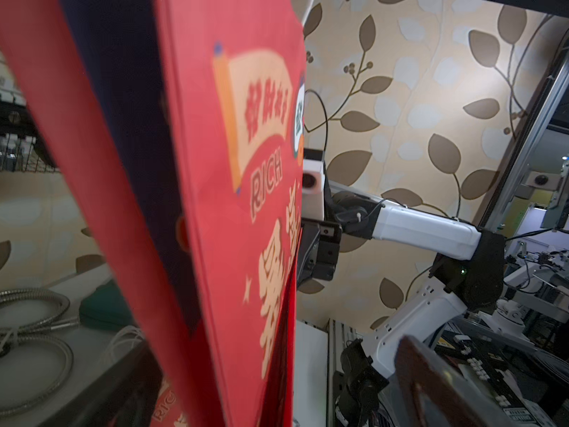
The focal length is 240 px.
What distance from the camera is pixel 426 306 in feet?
1.40

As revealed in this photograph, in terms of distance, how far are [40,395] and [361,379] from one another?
53.6 centimetres

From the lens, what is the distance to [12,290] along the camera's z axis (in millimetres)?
506

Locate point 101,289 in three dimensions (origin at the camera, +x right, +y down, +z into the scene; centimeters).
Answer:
(-41.7, 16.1, 53.6)

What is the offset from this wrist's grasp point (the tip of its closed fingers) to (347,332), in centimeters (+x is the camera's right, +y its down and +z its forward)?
(20.7, 31.1, 68.4)

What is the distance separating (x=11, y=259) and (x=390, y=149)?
37.40 inches

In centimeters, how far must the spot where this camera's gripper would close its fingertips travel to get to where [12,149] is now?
46.5

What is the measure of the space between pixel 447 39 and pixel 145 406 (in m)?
0.88

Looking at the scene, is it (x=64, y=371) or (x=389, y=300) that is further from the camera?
(x=389, y=300)

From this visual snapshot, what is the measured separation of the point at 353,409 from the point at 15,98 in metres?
0.73

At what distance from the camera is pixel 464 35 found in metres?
0.62

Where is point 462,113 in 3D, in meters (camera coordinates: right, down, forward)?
(0.481, -0.254, 0.650)

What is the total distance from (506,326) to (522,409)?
1.888 feet

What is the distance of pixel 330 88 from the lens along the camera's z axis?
0.70 metres

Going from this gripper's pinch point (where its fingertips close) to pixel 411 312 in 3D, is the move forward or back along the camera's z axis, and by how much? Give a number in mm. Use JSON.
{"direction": "forward", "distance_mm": 345}

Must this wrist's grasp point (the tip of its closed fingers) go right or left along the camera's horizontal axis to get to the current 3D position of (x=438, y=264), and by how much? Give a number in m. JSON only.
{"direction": "right", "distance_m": 0.285}

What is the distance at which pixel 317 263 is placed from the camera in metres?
0.31

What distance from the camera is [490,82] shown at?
62.8 centimetres

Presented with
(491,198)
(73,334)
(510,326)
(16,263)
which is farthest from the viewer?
(510,326)

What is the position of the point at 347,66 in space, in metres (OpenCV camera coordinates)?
(0.179, -0.393, 0.682)

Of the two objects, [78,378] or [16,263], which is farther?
[16,263]

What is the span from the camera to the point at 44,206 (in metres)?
0.53

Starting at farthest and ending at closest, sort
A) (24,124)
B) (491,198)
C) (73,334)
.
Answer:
1. (491,198)
2. (73,334)
3. (24,124)

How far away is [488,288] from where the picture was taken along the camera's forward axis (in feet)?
1.28

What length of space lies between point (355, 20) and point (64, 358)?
0.98m

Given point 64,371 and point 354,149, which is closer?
point 64,371

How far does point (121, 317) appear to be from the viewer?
49.9cm
